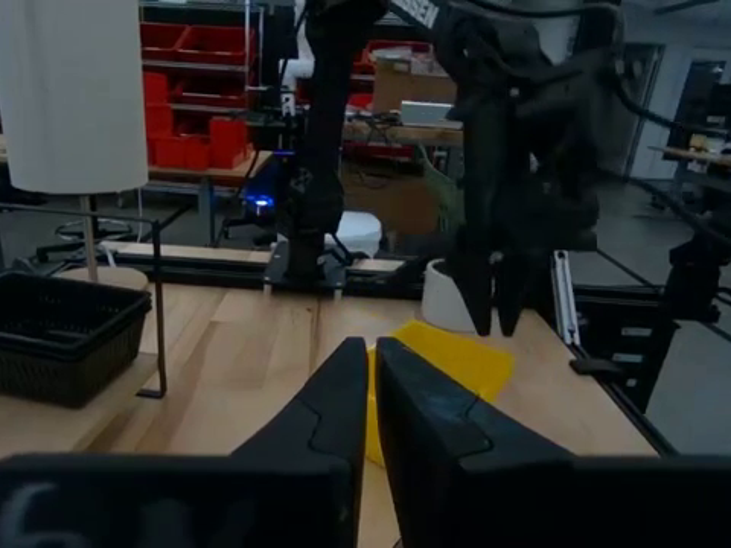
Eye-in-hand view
How far left or right of the fingertips is the black basket seen at (35, 358)? (in centimeters) Best guess: 23.3 centimeters left.
